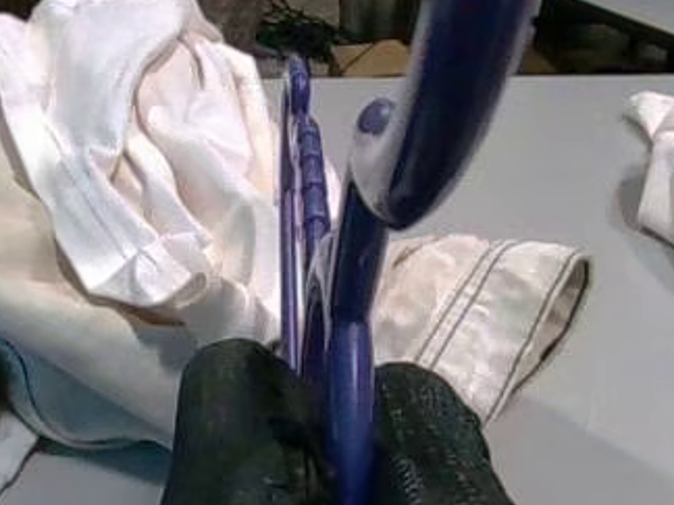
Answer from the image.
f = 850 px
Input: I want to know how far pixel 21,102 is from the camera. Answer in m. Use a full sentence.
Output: Pixel 21,102 sits 0.352 m from the camera.
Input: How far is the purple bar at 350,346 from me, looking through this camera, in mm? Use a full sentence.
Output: The purple bar at 350,346 is at a depth of 80 mm.
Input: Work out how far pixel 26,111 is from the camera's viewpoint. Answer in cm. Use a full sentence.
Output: In camera coordinates, pixel 26,111 has a depth of 34.8 cm.
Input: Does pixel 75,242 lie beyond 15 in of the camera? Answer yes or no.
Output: No.
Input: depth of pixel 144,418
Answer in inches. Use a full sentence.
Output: Measured from the camera, pixel 144,418 is 10.6 in away.
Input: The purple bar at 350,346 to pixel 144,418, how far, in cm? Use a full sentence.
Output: A string stretched from the purple bar at 350,346 to pixel 144,418 would measure 20.5 cm.
